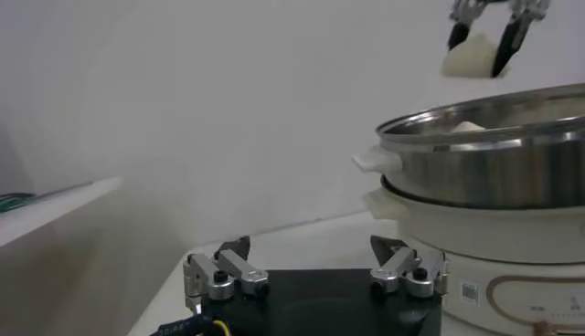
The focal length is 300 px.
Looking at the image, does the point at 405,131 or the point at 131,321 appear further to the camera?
the point at 131,321

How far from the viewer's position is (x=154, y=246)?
719 millimetres

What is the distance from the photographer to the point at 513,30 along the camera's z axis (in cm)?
33.4

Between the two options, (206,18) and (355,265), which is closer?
(355,265)

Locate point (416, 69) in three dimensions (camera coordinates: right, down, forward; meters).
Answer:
(0.262, -0.219, 0.648)

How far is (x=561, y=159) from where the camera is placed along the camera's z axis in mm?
236

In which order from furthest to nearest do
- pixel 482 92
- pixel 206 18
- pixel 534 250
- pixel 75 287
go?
pixel 75 287, pixel 482 92, pixel 206 18, pixel 534 250

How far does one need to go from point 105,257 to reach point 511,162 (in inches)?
32.46

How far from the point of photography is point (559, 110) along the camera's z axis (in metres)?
0.409

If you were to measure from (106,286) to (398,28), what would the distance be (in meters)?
0.909

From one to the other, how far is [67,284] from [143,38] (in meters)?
0.618

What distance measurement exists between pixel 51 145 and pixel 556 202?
862mm

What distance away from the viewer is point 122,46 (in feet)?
2.023

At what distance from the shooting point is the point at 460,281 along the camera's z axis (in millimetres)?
308

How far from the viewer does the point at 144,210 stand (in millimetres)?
697

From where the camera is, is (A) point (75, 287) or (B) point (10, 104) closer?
(B) point (10, 104)

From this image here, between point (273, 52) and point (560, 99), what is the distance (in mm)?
490

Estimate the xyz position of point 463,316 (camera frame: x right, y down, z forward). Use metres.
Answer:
(0.180, 0.156, 0.318)

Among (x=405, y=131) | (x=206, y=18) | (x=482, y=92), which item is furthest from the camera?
(x=482, y=92)

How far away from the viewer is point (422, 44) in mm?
637

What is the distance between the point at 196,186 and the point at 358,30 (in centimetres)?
49.3

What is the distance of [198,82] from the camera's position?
0.638 meters

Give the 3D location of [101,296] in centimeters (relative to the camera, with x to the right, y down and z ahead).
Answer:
(-48.4, 31.4, 74.3)
